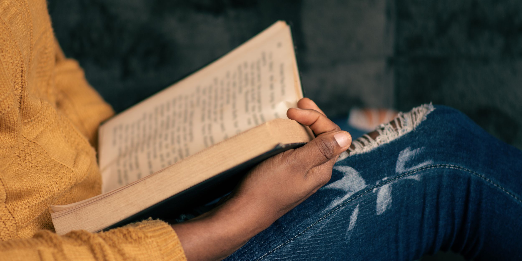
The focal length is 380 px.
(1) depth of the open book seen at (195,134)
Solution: 319 millimeters
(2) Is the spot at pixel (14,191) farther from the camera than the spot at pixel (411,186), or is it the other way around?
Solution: the spot at pixel (411,186)
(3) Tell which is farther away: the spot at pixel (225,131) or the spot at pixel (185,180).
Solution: the spot at pixel (225,131)
